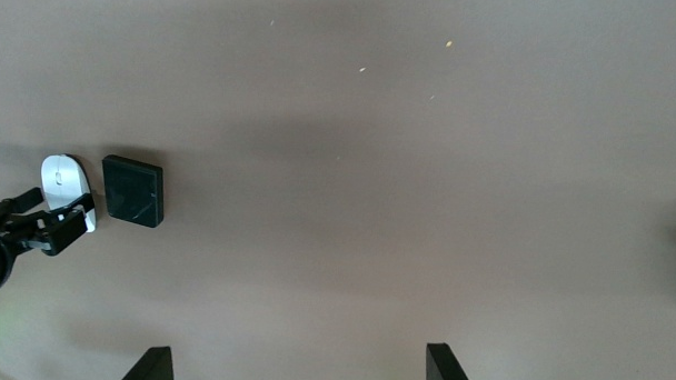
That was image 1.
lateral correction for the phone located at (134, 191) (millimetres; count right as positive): -220
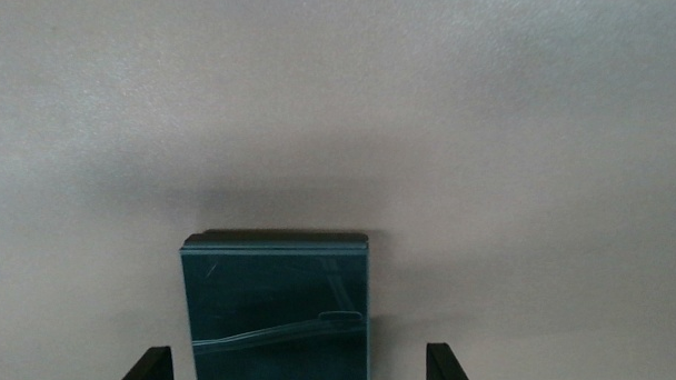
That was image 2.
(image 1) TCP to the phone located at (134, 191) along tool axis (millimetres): 362
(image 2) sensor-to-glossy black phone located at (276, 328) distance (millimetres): 155
